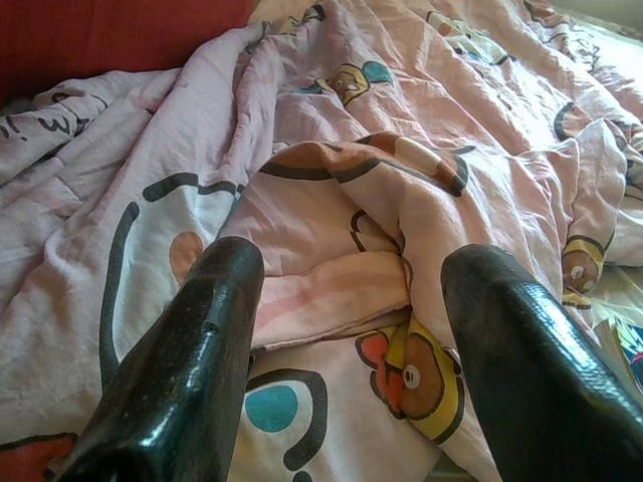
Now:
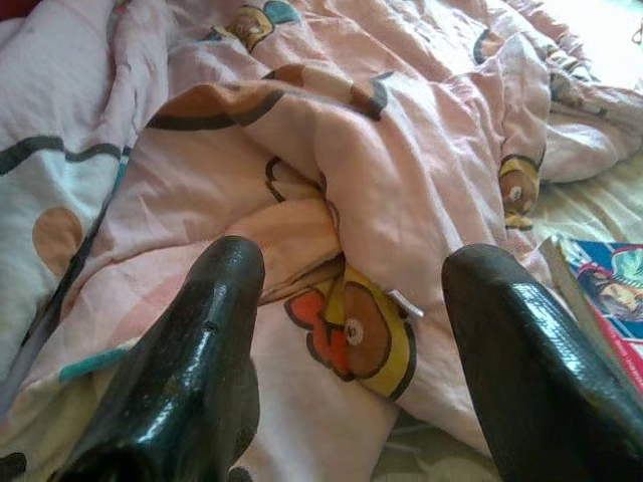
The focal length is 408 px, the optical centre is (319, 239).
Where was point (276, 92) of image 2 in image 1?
[373, 159]
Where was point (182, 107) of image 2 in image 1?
[291, 159]
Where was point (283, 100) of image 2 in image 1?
[379, 168]
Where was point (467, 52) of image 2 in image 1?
[548, 123]
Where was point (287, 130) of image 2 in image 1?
[378, 192]
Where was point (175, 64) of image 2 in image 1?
[280, 111]
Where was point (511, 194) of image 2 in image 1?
[573, 272]
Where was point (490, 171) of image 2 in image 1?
[555, 248]
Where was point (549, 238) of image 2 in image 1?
[606, 320]
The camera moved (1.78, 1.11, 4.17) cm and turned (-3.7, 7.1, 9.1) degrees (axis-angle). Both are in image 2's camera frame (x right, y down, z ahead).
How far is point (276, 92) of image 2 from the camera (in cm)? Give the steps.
Match in image 1: (373, 159)
Lens distortion: small
With the camera's turn undone = (373, 159) rotated by (3.7, -7.1, -9.1) degrees = (307, 128)
Parallax in y = 128 - 92 = 36 px
Pixels from centre = 128 - 239 = -111 px
Depth = (focal length · move down - pixels from centre · move ahead) / parallax = (408 · 1.11 - (-111) · 4.17) / 36 = (452.88 - (-462.87)) / 36 = 915.75 / 36 = 25.4 cm
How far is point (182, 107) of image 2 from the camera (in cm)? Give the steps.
Match in image 1: (291, 159)
Lens distortion: small
With the camera's turn undone = (291, 159) rotated by (3.7, -7.1, -9.1) degrees = (224, 139)
Parallax in x = 224 - 182 = 42 px
Pixels from centre = 224 - 319 = -95 px
Depth = (focal length · move right - pixels from centre · move ahead) / parallax = (408 · 1.78 - (-95) · 4.17) / 42 = (726.24 - (-396.15)) / 42 = 1122.39 / 42 = 26.7 cm
